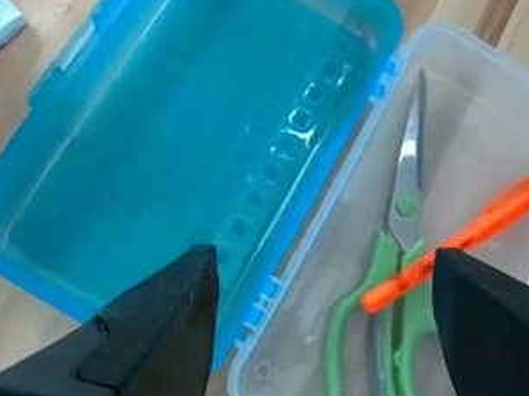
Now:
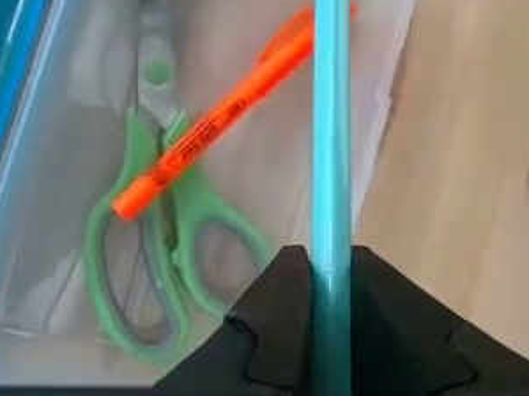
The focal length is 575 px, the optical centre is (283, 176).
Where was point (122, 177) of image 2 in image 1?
[368, 280]
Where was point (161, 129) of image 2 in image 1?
[402, 251]
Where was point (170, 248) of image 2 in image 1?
[394, 348]
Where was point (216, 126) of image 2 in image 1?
hidden
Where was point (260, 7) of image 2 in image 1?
[488, 173]
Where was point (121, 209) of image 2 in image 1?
[367, 303]
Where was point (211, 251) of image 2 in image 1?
[424, 362]
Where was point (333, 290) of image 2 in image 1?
moved
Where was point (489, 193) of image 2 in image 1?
out of view
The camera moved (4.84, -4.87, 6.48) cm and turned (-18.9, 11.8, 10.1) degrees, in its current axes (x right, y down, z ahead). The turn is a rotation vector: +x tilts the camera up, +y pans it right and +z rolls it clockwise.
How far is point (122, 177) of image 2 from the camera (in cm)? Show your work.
In image 1: (368, 280)
Lens distortion: small
Without the rotation = (368, 280) rotated by (18.9, -11.8, -10.1) degrees = (248, 83)
Parallax in x = 248 - 122 = 126 px
Pixels from centre = 248 - 283 = -35 px
Depth = (focal length * move right - pixels from centre * move ahead) / parallax = (575 * 4.84 - (-35) * 6.48) / 126 = (2783 - (-226.8)) / 126 = 3009.8 / 126 = 23.9 cm
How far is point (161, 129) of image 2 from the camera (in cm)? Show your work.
In image 1: (402, 251)
Lens distortion: small
Without the rotation = (402, 251) rotated by (18.9, -11.8, -10.1) degrees = (277, 48)
Parallax in x = 277 - 161 = 116 px
Pixels from centre = 277 - 283 = -6 px
Depth = (focal length * move right - pixels from centre * move ahead) / parallax = (575 * 4.84 - (-6) * 6.48) / 116 = (2783 - (-38.88)) / 116 = 2821.88 / 116 = 24.3 cm
